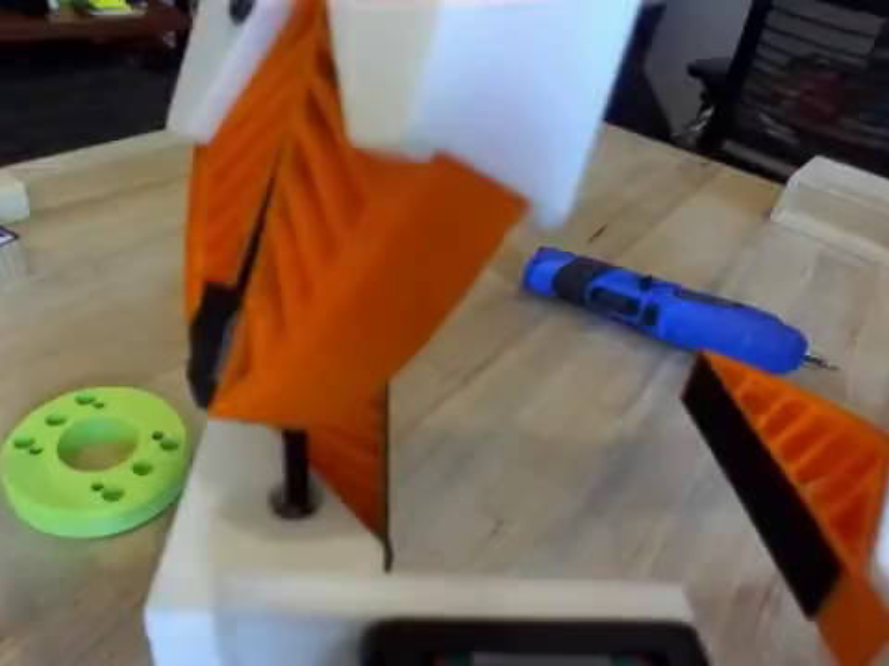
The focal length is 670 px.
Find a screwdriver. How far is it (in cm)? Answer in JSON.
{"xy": [678, 315], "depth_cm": 50.0}
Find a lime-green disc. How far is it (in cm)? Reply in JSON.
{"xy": [78, 500], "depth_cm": 31.8}
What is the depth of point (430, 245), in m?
0.09
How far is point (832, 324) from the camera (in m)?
0.59
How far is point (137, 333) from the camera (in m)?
0.45
